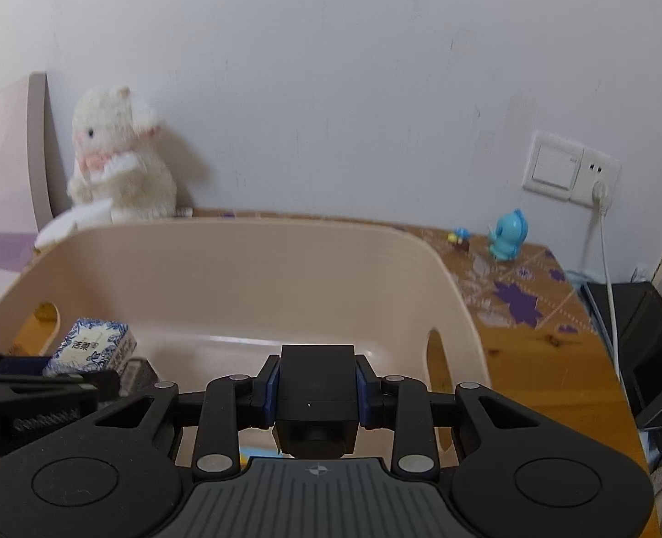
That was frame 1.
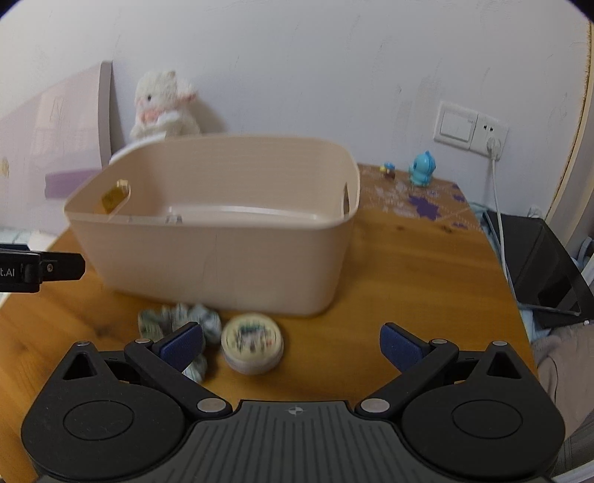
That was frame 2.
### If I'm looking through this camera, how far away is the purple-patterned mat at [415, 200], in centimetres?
Close to 47.1 cm.

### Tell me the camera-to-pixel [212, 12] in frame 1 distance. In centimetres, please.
About 34.1 cm.

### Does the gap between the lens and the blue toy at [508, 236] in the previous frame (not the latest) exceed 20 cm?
Yep.

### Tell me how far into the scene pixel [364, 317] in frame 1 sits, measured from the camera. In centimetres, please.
27.7 cm or so.

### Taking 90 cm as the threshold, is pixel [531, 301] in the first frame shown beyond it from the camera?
Nope.

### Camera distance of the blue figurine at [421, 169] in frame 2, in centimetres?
Somewhere near 49.5 cm.

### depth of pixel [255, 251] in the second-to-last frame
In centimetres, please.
I'd say 25.2 cm.

